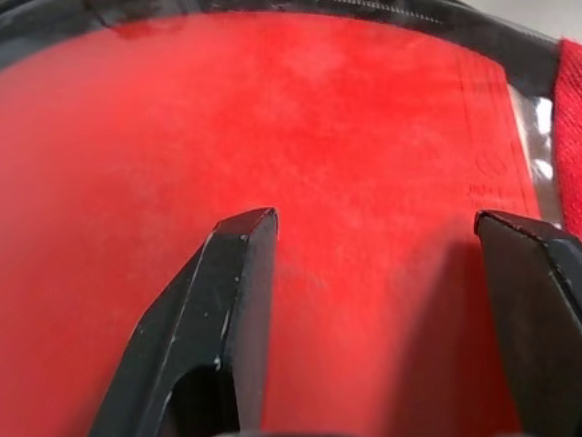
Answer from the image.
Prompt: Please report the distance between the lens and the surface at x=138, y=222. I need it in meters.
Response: 0.117 meters, roughly.

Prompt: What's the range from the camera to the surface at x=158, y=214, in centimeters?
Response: That's 11.8 centimeters.

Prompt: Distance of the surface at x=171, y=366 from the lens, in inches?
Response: Around 2.5 inches.

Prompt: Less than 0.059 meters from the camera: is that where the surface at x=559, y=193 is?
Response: no

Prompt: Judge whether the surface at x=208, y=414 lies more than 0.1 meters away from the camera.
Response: no

